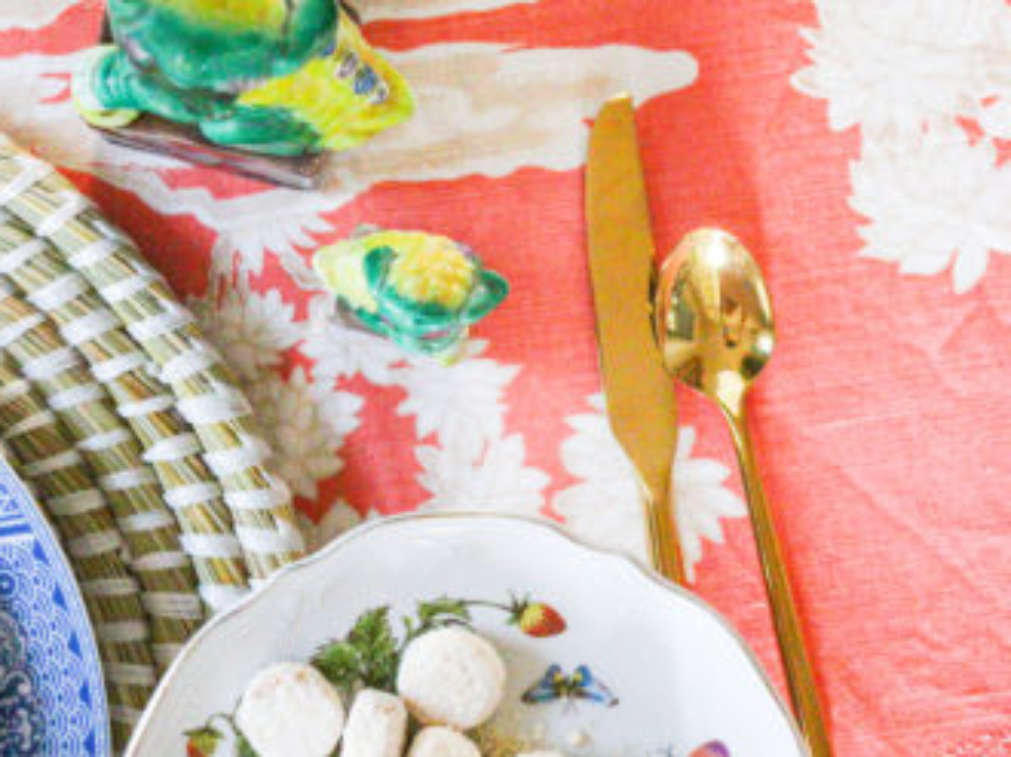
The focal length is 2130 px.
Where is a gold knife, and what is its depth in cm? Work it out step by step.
Position in the image: (629, 317)
Opposite edges: (605, 102), (666, 574)
Apparent size = sqrt((666 - 605)^2 + (574 - 102)^2) = 476 px
Physical size: about 14.5 cm
Depth = focal length * physical size / apparent size = 2130 * 14.5 / 476 = 64.9 cm
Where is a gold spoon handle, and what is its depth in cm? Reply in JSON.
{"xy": [782, 602], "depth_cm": 63.7}
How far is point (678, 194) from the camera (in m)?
0.661
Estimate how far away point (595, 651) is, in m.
0.595
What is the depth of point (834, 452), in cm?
65.5
